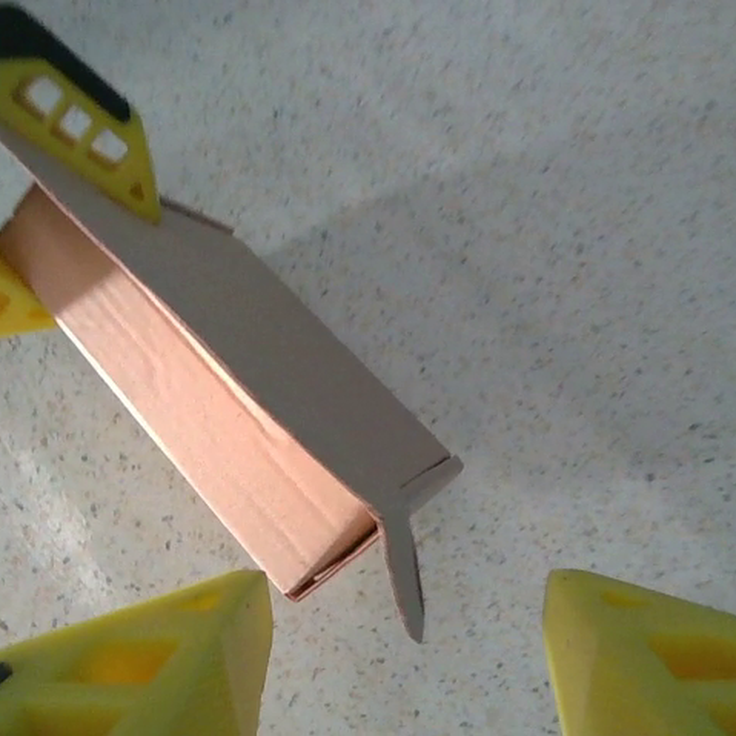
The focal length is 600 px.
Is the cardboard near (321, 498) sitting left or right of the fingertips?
Left.
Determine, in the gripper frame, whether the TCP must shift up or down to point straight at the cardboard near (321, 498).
Down.
